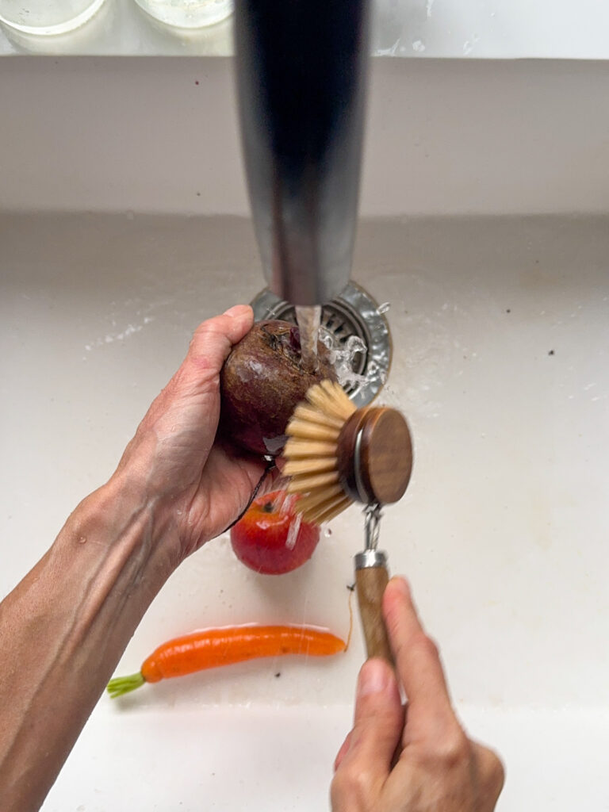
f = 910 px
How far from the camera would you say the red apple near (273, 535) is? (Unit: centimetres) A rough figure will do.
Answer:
approx. 66 cm
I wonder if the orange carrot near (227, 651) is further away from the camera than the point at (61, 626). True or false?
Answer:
true
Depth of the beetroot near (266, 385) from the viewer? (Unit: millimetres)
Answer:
approx. 589 mm
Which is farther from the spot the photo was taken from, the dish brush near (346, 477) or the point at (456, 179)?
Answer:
the point at (456, 179)
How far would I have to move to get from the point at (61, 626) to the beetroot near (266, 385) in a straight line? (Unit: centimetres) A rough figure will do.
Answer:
approx. 19 cm
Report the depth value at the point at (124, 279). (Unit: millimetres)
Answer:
approx. 759 mm
